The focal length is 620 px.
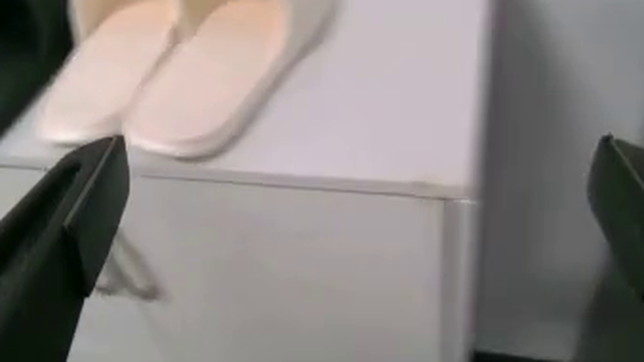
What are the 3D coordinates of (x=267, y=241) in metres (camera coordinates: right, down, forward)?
(-0.045, 0.048, 0.498)

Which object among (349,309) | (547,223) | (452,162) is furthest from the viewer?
(547,223)

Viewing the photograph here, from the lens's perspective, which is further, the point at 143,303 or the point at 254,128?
the point at 143,303

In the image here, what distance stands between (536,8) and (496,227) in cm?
38.0

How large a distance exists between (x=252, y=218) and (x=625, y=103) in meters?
0.47

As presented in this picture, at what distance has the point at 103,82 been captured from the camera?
1.519ft

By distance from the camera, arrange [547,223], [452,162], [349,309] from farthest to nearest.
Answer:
[547,223], [349,309], [452,162]

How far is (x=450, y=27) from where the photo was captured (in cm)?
47.5

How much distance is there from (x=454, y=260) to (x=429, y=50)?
6.15 inches

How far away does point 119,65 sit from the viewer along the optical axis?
47.2 centimetres

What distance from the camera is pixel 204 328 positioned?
2.150 feet

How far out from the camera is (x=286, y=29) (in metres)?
0.46

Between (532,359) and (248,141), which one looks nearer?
(248,141)

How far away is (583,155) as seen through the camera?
769 mm

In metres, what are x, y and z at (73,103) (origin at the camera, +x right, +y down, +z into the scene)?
(-0.185, -0.057, 0.455)

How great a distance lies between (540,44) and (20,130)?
514mm

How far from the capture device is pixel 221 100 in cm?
42.7

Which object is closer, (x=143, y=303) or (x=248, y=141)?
(x=248, y=141)

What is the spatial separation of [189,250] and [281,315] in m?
0.12

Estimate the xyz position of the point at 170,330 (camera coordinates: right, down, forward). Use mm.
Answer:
(-169, 165, 680)

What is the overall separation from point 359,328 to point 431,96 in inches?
9.77

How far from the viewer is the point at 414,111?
426 mm

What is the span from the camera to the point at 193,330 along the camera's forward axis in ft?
2.19
